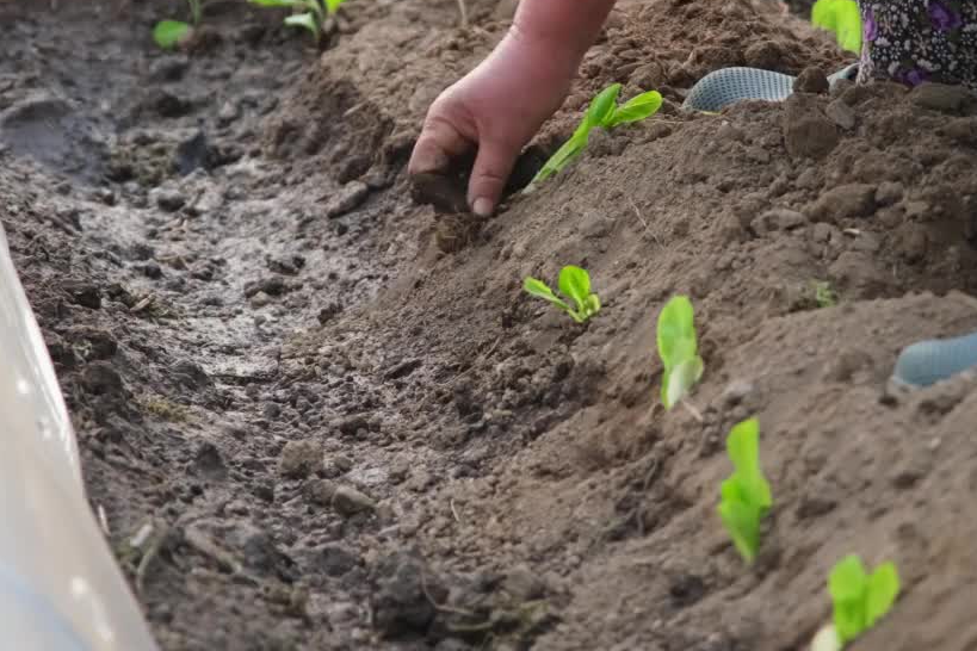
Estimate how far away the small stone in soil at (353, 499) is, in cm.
293.4
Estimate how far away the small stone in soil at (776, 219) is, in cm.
295.8
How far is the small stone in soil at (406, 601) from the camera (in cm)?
278.6
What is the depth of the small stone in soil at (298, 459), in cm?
299.7
